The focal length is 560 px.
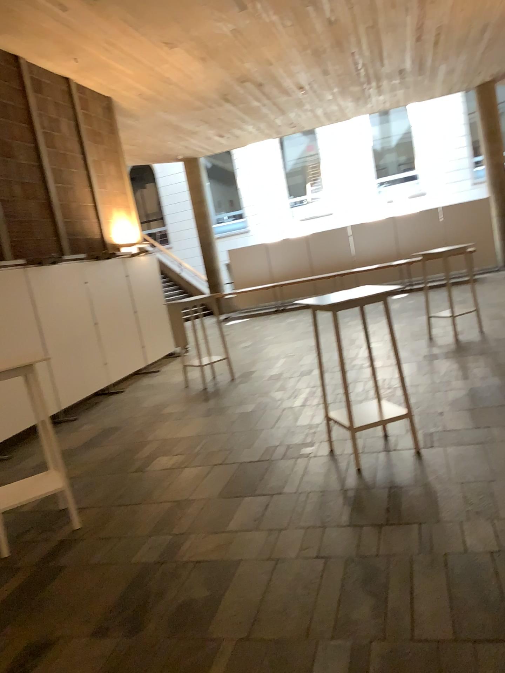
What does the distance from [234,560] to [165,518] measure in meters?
0.82

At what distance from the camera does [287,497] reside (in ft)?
12.0

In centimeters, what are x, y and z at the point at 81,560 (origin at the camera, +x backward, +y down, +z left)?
(-330, 136, 100)

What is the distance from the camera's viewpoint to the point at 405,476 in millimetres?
3658

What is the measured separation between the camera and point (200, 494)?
3949mm

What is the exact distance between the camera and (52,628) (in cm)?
269

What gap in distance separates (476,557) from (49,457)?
105 inches

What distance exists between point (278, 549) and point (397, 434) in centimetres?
175

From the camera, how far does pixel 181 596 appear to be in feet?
9.00

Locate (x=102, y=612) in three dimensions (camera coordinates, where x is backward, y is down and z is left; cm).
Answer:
(-273, 138, 73)

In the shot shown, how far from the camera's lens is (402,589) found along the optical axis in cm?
250

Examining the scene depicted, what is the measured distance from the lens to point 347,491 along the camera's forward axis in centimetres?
358

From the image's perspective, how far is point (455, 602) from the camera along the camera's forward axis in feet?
7.72

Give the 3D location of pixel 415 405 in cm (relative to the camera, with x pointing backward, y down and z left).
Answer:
(-494, 67, -145)

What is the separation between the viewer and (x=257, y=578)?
2787 millimetres
